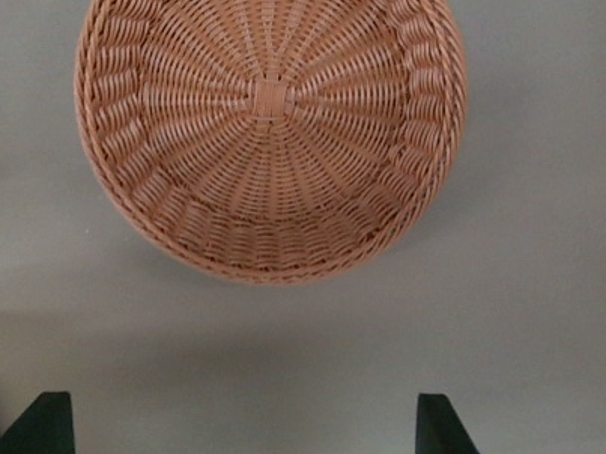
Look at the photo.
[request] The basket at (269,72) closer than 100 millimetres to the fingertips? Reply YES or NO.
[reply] NO
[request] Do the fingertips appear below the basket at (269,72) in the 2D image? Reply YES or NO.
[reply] YES
